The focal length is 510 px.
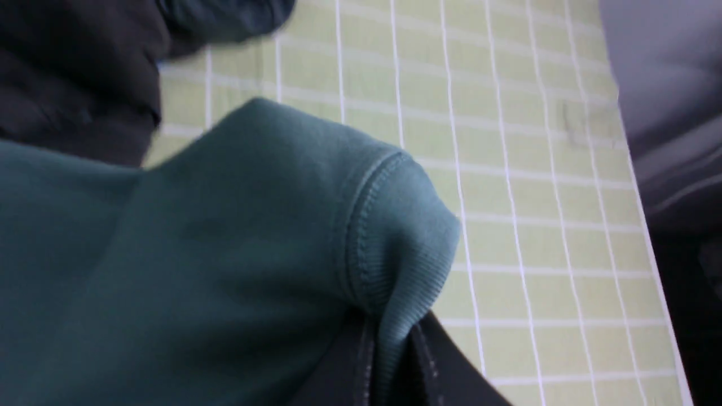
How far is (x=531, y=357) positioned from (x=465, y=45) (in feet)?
0.83

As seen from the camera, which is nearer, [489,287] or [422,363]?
[422,363]

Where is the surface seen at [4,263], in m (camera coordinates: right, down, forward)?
(-0.100, 0.014, 0.140)

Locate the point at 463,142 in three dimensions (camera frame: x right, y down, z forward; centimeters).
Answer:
(7.2, -5.4, 40.0)

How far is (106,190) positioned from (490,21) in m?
0.38

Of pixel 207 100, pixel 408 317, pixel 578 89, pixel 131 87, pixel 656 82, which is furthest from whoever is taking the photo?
pixel 656 82

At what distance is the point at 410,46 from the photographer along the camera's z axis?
405 mm

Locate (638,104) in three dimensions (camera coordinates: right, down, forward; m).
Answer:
(0.419, -0.170, 0.808)

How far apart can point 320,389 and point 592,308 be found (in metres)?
0.37

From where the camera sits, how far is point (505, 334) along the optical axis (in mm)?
365

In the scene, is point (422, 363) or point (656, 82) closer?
point (422, 363)

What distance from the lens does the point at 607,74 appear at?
1.583 feet

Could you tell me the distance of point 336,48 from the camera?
1.241 feet

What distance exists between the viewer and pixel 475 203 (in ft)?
1.27

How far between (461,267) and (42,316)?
27.7 centimetres

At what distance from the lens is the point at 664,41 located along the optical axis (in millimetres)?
684

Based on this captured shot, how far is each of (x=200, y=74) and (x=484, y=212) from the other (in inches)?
8.80

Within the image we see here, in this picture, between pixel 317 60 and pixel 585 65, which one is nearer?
pixel 317 60

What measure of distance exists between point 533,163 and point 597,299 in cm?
11.8

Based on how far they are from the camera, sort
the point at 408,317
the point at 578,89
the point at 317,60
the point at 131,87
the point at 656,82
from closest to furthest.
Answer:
the point at 408,317 → the point at 131,87 → the point at 317,60 → the point at 578,89 → the point at 656,82

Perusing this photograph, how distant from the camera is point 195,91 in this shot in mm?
329

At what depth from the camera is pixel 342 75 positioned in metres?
0.37

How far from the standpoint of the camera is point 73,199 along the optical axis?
14.4 centimetres
